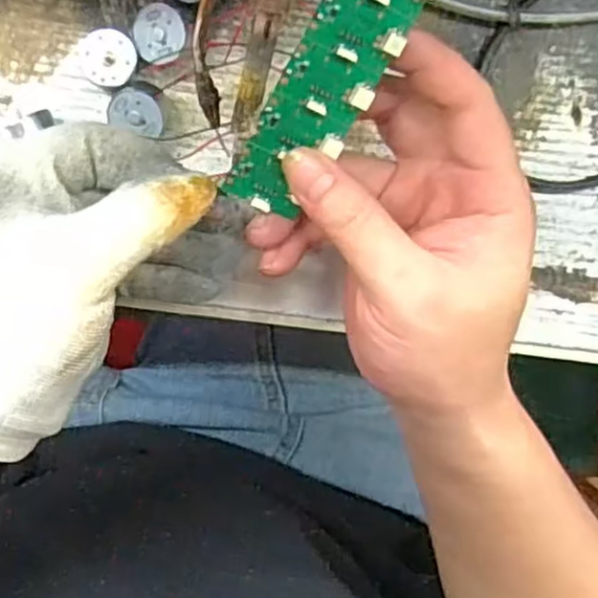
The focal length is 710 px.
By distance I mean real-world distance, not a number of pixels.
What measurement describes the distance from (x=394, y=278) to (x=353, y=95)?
6.3 centimetres

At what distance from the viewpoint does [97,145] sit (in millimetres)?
238

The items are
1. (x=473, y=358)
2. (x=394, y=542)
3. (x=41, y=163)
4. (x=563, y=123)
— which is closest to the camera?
(x=41, y=163)

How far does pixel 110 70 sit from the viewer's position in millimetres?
279

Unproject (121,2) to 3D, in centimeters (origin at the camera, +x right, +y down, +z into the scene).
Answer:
(-7.5, -12.6, 28.7)

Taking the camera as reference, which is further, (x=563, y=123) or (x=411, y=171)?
(x=563, y=123)

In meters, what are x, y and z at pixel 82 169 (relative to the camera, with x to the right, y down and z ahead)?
(-0.075, -0.045, 0.238)

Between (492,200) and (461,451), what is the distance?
0.315 ft

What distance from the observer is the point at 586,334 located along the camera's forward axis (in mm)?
350

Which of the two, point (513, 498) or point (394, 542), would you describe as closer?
point (513, 498)

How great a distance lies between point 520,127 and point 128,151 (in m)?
0.181

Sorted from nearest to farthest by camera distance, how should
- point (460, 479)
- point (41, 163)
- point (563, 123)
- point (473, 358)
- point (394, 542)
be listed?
1. point (41, 163)
2. point (473, 358)
3. point (460, 479)
4. point (563, 123)
5. point (394, 542)

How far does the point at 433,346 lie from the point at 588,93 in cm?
16.2

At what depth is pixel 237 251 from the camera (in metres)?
0.262

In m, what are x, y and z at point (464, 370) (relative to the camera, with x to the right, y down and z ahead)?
(0.056, 0.024, 0.253)

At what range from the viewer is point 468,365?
252 millimetres

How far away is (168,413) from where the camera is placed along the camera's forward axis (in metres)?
0.442

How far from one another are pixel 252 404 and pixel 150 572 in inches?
5.93

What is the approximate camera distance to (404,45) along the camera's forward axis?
0.747ft

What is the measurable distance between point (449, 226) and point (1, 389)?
0.516 feet

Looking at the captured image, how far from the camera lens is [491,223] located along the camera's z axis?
0.248m

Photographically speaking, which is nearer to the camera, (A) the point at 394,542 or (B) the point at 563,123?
(B) the point at 563,123

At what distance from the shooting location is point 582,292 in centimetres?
34.5
